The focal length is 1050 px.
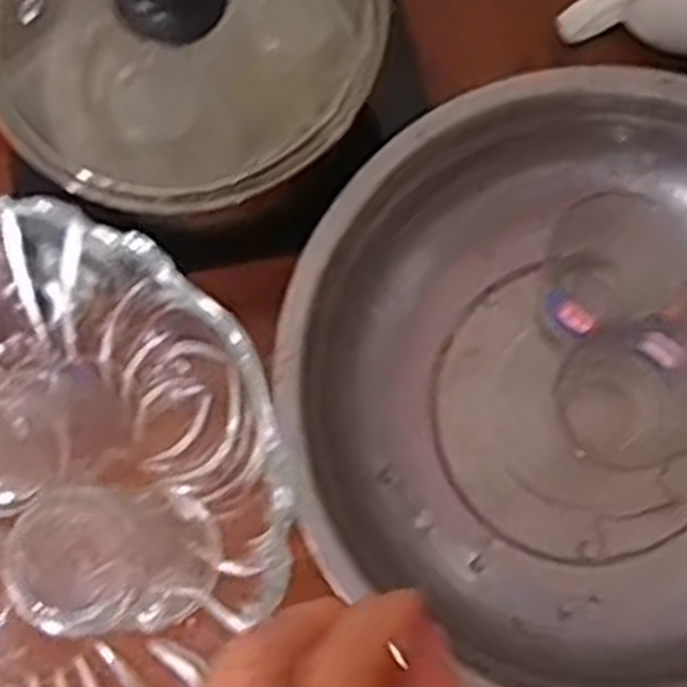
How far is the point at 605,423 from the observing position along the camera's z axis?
0.471 m

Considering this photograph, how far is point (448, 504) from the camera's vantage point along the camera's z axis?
0.463 metres

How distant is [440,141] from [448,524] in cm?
16.6

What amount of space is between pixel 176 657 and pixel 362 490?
0.098 meters

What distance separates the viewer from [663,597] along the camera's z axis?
44.2 centimetres

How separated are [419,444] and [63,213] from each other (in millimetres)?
182

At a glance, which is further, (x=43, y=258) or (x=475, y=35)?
(x=475, y=35)

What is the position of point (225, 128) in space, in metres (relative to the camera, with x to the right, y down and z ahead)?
(-0.053, -0.098, 0.482)

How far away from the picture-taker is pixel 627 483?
1.529 ft

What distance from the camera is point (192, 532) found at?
0.421 m

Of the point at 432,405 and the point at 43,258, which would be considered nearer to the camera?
the point at 43,258

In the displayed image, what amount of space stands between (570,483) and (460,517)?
0.176 feet

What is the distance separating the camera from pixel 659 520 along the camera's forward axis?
1.503ft

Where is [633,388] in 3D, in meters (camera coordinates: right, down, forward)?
(0.133, 0.021, 0.470)

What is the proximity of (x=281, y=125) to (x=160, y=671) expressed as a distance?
245 millimetres

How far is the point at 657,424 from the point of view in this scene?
46.8cm

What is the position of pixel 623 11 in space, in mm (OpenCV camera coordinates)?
(130, -153, 480)

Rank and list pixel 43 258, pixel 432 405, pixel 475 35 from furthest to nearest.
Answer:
pixel 475 35, pixel 432 405, pixel 43 258

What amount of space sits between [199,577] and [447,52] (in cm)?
29.3

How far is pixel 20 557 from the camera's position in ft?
1.106

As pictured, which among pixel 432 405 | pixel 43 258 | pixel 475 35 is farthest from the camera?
pixel 475 35

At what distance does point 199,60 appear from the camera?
18.59 inches

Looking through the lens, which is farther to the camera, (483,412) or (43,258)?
(483,412)
